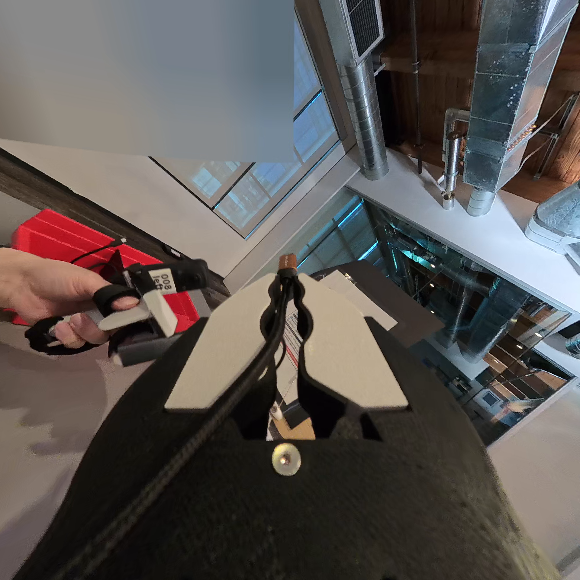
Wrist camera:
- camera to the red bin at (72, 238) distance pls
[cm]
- Looks like 49.5 centimetres.
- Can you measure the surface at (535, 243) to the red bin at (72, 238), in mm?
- That's roughly 3297 millimetres.
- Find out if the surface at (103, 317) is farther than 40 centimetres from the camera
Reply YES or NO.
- NO
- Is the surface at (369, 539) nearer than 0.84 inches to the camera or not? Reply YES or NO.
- NO
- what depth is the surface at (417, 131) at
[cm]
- 263.5 centimetres or so.
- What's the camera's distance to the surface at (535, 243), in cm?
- The surface at (535, 243) sits about 228.6 centimetres away.
